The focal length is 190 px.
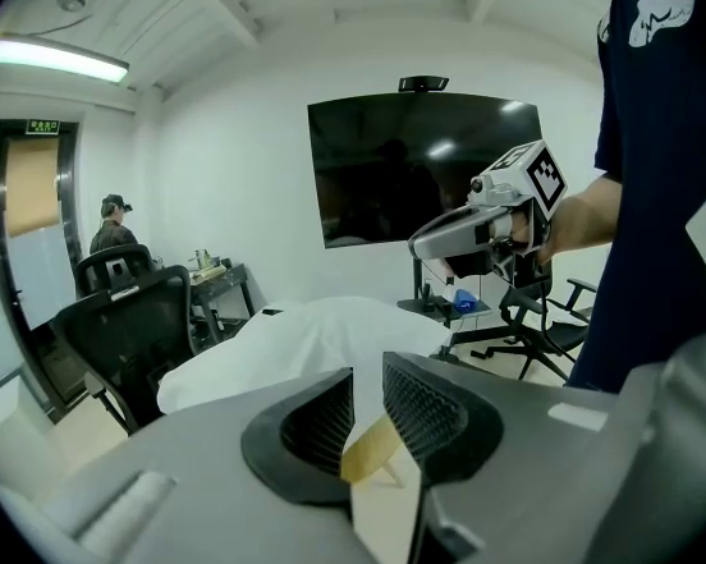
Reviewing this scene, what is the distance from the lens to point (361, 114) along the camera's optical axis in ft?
2.212

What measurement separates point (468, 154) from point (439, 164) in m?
0.157

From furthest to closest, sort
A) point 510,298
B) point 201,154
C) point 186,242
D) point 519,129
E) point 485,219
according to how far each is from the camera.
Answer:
point 186,242 > point 201,154 > point 510,298 > point 519,129 > point 485,219

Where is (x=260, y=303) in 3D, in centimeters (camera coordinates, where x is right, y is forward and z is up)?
(-81.9, 163.4, -20.1)

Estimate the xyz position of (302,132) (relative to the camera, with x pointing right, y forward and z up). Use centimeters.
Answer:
(-36.7, 109.5, 102.9)

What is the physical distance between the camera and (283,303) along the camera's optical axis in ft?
4.944

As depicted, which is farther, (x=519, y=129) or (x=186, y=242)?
(x=186, y=242)

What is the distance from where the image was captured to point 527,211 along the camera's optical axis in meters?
0.141

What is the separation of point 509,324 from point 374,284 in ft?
3.148

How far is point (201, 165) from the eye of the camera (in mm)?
1262

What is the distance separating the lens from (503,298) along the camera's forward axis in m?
1.106

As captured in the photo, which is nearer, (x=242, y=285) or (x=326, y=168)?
(x=326, y=168)

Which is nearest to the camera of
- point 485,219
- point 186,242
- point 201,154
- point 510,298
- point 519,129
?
point 485,219

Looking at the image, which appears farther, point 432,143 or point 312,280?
point 312,280

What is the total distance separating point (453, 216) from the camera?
0.212 meters

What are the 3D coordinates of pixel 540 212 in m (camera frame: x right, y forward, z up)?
(0.185, 0.134, 0.064)

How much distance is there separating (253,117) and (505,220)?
176.2cm

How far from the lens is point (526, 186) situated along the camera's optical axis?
13.3 cm

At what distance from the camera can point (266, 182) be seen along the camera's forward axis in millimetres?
1252

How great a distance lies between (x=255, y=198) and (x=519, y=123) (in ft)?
5.732

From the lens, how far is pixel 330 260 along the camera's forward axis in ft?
4.584

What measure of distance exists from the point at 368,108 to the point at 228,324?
1.845 m

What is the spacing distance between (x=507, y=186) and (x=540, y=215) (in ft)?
0.158
